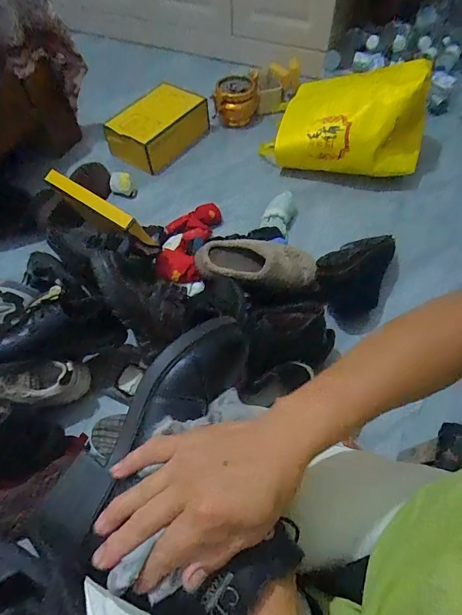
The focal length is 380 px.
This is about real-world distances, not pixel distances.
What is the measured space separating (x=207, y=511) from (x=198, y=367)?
124 millimetres

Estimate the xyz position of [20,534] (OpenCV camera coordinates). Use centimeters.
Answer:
(-33.6, 36.3, 60.3)

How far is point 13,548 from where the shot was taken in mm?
593

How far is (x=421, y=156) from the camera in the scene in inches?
39.27

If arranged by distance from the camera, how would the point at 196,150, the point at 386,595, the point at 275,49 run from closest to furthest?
the point at 386,595, the point at 196,150, the point at 275,49

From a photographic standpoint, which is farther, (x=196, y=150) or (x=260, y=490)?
(x=196, y=150)

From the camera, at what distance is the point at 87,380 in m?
0.77

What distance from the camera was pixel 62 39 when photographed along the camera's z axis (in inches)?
40.29

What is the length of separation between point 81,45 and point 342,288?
7.113 feet

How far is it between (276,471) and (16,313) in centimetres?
71.8

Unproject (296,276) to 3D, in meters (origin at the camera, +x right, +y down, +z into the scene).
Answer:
(0.137, -0.065, 0.789)

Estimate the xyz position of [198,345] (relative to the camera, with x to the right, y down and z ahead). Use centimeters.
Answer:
(-2.9, 3.4, 33.8)

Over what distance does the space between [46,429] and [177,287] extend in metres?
0.36

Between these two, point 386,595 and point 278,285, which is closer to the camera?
point 386,595

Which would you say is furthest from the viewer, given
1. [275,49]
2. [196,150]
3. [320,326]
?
[275,49]

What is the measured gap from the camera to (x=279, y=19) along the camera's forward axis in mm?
1259

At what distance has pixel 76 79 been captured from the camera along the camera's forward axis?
111.1 cm

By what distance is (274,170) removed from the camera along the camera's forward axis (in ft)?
3.58

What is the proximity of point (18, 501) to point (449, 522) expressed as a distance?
25.33 inches

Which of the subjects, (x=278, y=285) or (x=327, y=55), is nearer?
(x=278, y=285)

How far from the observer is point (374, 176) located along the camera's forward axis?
3.326 feet

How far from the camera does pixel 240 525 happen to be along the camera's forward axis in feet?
0.78
